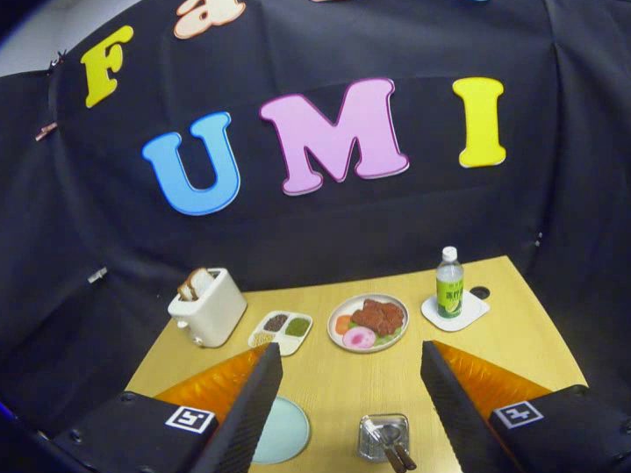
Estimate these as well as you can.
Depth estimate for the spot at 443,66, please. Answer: Roughly 0.577 metres.
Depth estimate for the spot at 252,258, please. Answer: Roughly 0.923 metres.
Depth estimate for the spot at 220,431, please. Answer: Roughly 0.068 metres.
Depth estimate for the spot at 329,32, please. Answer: Roughly 0.560 metres.
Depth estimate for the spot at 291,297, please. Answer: Roughly 0.883 metres.
